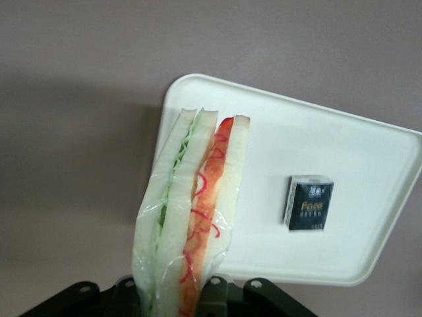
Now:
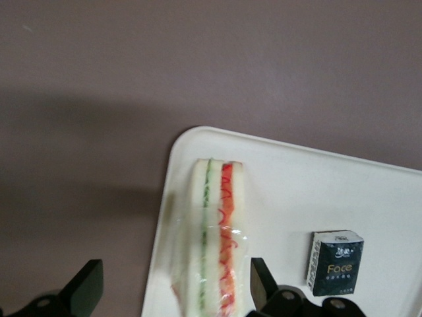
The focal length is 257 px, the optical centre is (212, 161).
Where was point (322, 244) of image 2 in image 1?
[297, 185]
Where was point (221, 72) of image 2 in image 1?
[211, 24]
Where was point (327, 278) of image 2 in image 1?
[301, 214]
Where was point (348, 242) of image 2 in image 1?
[320, 183]
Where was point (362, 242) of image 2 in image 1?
[332, 184]
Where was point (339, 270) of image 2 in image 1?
[311, 207]
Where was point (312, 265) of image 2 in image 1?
[289, 205]
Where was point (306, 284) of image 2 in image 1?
[284, 222]
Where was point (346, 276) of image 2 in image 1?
[317, 213]
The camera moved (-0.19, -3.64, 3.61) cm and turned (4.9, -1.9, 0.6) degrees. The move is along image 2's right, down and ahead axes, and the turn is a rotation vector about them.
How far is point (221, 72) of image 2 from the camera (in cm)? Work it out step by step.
Match in image 1: (211, 24)
Lens distortion: small
Without the rotation = (211, 24) rotated by (-4.9, 1.9, -0.6) degrees = (218, 51)
Disparity in y = 51 - 72 = -21 px
Pixels from centre = 51 - 161 = -110 px
Depth = (focal length * move down - pixels from centre * move ahead) / disparity = (257 * (-3.64) - (-110) * 3.61) / (-21) = (-935.48 - (-397.1)) / (-21) = -538.38 / (-21) = 25.6 cm
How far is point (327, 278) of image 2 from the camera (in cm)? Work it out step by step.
Match in image 1: (301, 214)
Lens distortion: small
Without the rotation = (301, 214) rotated by (-4.9, 1.9, -0.6) degrees = (313, 237)
Disparity in y = 237 - 278 = -41 px
Pixels from centre = 237 - 161 = 76 px
Depth = (focal length * move down - pixels from centre * move ahead) / disparity = (257 * (-3.64) - 76 * 3.61) / (-41) = (-935.48 - 274.36) / (-41) = -1209.84 / (-41) = 29.5 cm
